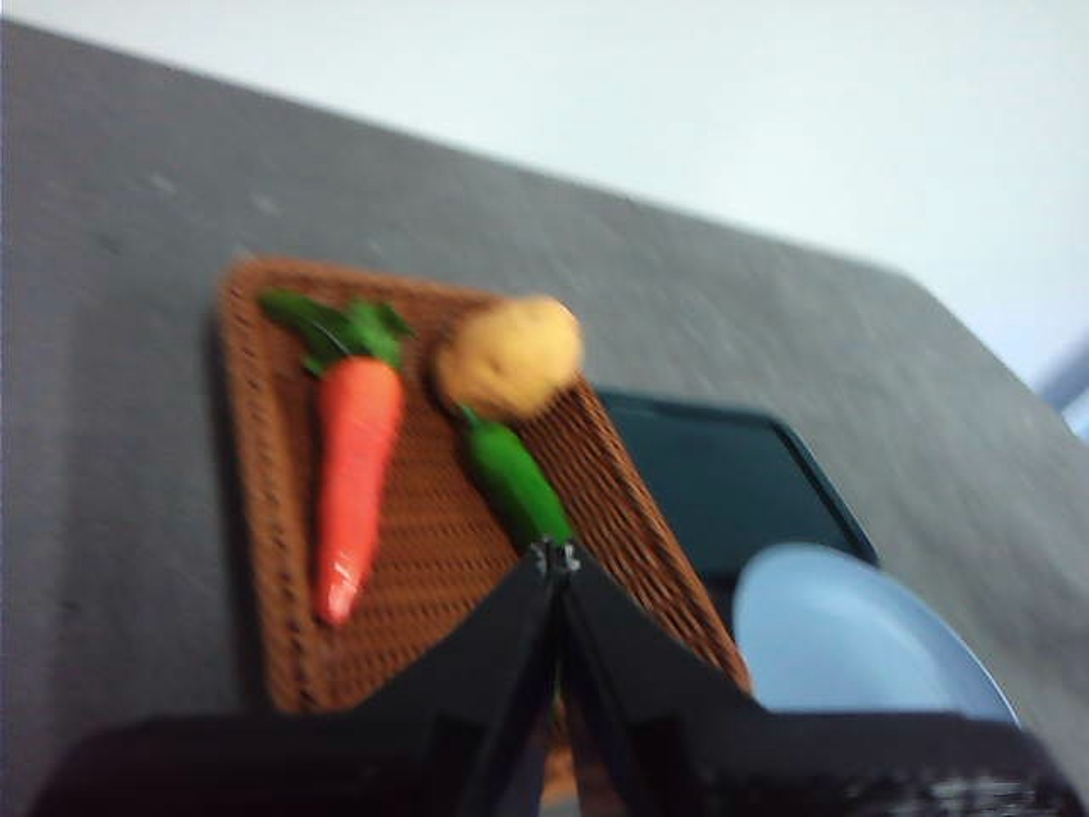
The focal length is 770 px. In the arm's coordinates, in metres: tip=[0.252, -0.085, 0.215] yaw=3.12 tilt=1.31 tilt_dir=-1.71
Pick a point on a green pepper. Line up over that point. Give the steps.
Green pepper: at (513, 479)
Spot straight below the gripper: below the image
Offset right in the image ~ 0.046 m
Offset up in the image ~ 0.202 m
Image right, in the arm's axes = (cos(yaw), sin(yaw)) = (cos(3.12), sin(3.12)) = (-1.000, 0.022)
Image up, in the arm's axes = (-sin(yaw), cos(yaw)) = (-0.022, -1.000)
Move = offset right * image right + offset up * image up = 0.046 * (-1.000, 0.022) + 0.202 * (-0.022, -1.000) = (-0.050, -0.201) m
New position = tip + move = (0.252, -0.085) + (-0.050, -0.201) = (0.202, -0.286) m
Length of the move = sqrt((-0.050)**2 + (-0.201)**2) = 0.207 m
Lined up before moving (within 0.02 m)? 0.207 >= 0.02, so no
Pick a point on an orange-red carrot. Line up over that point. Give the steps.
Orange-red carrot: at (353, 479)
Spot straight below the gripper: below the image
Offset right in the image ~ -0.030 m
Offset up in the image ~ 0.164 m
Image right, in the arm's axes = (cos(yaw), sin(yaw)) = (cos(3.12), sin(3.12)) = (-1.000, 0.022)
Image up, in the arm's axes = (-sin(yaw), cos(yaw)) = (-0.022, -1.000)
Move = offset right * image right + offset up * image up = -0.030 * (-1.000, 0.022) + 0.164 * (-0.022, -1.000) = (0.026, -0.165) m
New position = tip + move = (0.252, -0.085) + (0.026, -0.165) = (0.278, -0.250) m
Length of the move = sqrt(0.026**2 + (-0.165)**2) = 0.167 m
Lined up before moving (within 0.02 m)? 0.167 >= 0.02, so no
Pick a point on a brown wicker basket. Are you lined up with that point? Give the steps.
Brown wicker basket: at (274, 513)
Spot straight below the gripper: below the image
Offset right in the image ~ -0.055 m
Offset up in the image ~ 0.116 m
Image right, in the arm's axes = (cos(yaw), sin(yaw)) = (cos(3.12), sin(3.12)) = (-1.000, 0.022)
Image up, in the arm's axes = (-sin(yaw), cos(yaw)) = (-0.022, -1.000)
Move = offset right * image right + offset up * image up = -0.055 * (-1.000, 0.022) + 0.116 * (-0.022, -1.000) = (0.052, -0.117) m
New position = tip + move = (0.252, -0.085) + (0.052, -0.117) = (0.304, -0.202) m
Length of the move = sqrt(0.052**2 + (-0.117)**2) = 0.128 m
Lined up (within 0.02 m)? 0.128 >= 0.02, so no
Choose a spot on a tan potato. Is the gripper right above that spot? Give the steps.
Tan potato: at (507, 356)
Spot straight below the gripper: below the image
Offset right in the image ~ 0.026 m
Offset up in the image ~ 0.254 m
Image right, in the arm's axes = (cos(yaw), sin(yaw)) = (cos(3.12), sin(3.12)) = (-1.000, 0.022)
Image up, in the arm's axes = (-sin(yaw), cos(yaw)) = (-0.022, -1.000)
Move = offset right * image right + offset up * image up = 0.026 * (-1.000, 0.022) + 0.254 * (-0.022, -1.000) = (-0.032, -0.253) m
New position = tip + move = (0.252, -0.085) + (-0.032, -0.253) = (0.220, -0.338) m
Length of the move = sqrt((-0.032)**2 + (-0.253)**2) = 0.255 m
Lined up (within 0.02 m)? 0.255 >= 0.02, so no
